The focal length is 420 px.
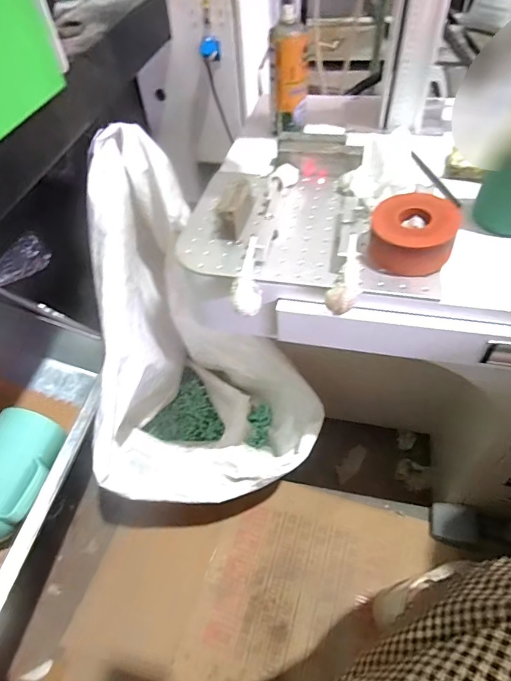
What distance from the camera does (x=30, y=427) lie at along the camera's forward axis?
76.9 cm

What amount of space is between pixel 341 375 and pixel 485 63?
0.796 m

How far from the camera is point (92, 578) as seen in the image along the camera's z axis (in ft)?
2.722

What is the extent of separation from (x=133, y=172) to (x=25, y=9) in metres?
0.388

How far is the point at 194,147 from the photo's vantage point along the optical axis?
143.2 cm

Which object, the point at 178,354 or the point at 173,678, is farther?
the point at 178,354

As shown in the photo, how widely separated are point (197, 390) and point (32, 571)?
1.705 feet

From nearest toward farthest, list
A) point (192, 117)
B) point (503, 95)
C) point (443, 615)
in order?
point (443, 615) < point (503, 95) < point (192, 117)

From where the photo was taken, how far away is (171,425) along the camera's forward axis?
3.549ft

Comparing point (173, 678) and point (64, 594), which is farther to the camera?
point (64, 594)

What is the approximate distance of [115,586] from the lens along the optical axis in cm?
81.3

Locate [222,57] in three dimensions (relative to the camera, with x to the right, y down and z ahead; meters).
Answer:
(-0.094, -0.816, 1.206)

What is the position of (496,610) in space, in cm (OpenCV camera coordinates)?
(23.1, 25.9, 40.0)

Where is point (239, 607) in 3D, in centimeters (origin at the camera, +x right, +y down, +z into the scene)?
(-2.9, 50.3, 78.7)

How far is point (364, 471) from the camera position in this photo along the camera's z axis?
106.8 cm

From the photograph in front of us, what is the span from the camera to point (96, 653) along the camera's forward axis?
0.750 metres

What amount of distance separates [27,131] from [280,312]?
0.481 metres

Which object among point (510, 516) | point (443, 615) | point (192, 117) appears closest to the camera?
point (443, 615)

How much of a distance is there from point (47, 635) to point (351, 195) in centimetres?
94.3

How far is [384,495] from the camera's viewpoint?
1.033m

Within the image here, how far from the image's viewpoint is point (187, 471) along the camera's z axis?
29.88 inches

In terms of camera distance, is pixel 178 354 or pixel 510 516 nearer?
pixel 510 516

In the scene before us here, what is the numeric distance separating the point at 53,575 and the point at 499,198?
3.367ft
